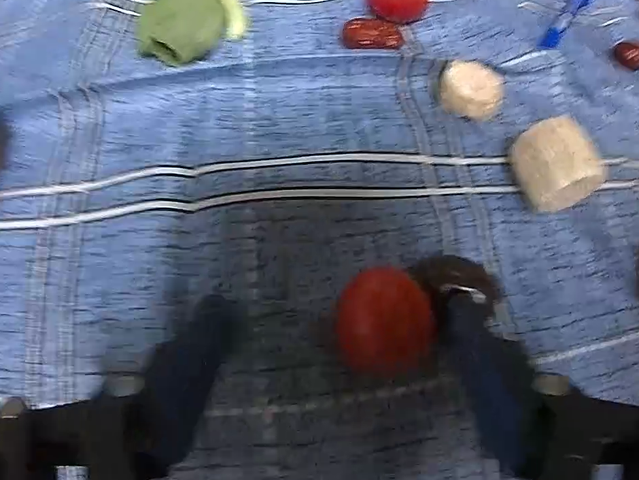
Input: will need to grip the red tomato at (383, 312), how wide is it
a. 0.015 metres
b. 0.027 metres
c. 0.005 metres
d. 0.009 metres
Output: b.
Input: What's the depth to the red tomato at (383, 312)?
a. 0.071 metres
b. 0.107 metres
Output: b.
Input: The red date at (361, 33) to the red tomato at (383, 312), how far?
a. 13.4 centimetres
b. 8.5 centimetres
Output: a.
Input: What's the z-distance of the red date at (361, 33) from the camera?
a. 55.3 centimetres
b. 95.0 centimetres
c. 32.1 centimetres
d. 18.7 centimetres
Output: d.
